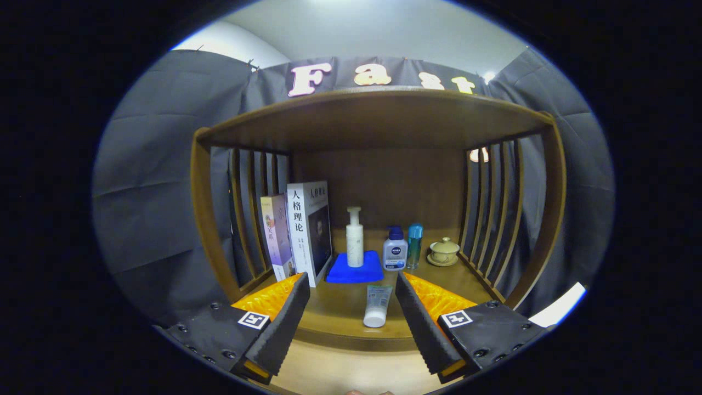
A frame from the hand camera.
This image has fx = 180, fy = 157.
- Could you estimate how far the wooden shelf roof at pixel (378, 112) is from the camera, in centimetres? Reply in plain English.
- Relative to the camera, the wooden shelf roof at pixel (378, 112) sits at a depth of 21.3 cm.
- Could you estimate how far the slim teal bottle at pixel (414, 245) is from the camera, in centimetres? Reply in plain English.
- Relative to the camera, the slim teal bottle at pixel (414, 245) sits at a depth of 41.8 cm.
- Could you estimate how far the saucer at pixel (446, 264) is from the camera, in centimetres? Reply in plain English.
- Relative to the camera, the saucer at pixel (446, 264) sits at a depth of 41.1 cm.
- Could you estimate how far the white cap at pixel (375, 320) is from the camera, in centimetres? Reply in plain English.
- Relative to the camera, the white cap at pixel (375, 320) sits at a depth of 22.8 cm.
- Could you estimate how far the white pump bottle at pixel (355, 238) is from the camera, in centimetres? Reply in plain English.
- Relative to the camera, the white pump bottle at pixel (355, 238) sits at a depth of 43.1 cm.
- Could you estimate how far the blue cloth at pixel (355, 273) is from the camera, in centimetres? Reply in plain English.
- Relative to the camera, the blue cloth at pixel (355, 273) sits at a depth of 39.8 cm.
